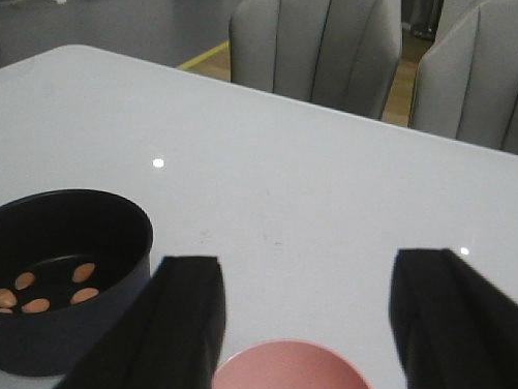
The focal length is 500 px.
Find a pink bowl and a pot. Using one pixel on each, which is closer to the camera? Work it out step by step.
Pink bowl: at (279, 375), depth ≈ 43.3 cm
Pot: at (56, 235), depth ≈ 54.1 cm
Comparison: 43.3 < 54.1
Closer to the camera: pink bowl
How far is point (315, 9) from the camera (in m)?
1.217
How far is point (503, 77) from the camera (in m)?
1.104
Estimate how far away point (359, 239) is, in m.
0.628
